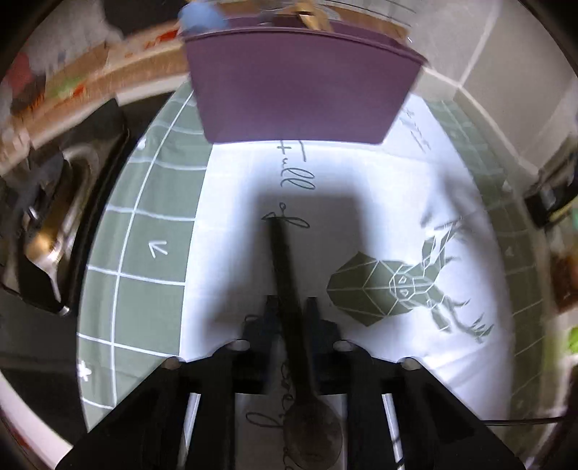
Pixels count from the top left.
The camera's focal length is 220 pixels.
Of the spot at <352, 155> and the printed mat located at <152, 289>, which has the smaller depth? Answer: The printed mat located at <152, 289>
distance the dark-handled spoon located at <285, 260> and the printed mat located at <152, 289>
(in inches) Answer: 3.5 in
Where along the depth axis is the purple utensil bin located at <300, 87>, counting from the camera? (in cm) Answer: 13.5 cm
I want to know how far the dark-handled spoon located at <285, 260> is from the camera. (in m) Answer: 0.141 m
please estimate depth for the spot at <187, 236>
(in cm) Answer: 14.1 cm
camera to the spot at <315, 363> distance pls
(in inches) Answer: 3.0 in
